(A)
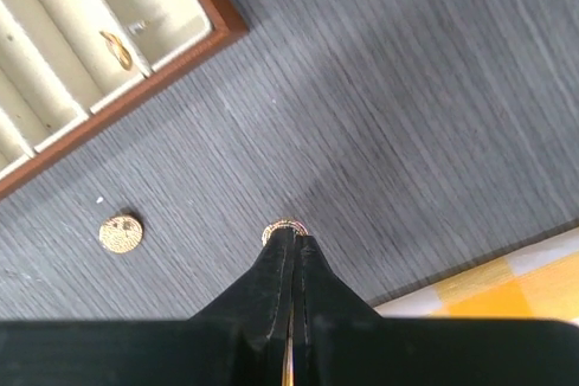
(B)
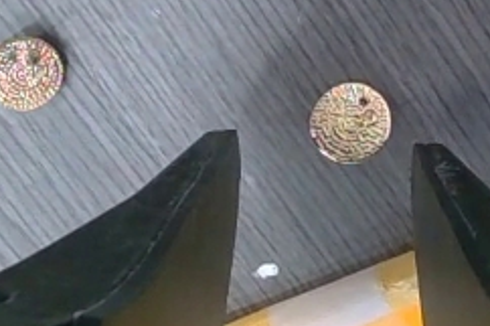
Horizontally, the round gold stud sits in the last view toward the right.
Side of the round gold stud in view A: left.
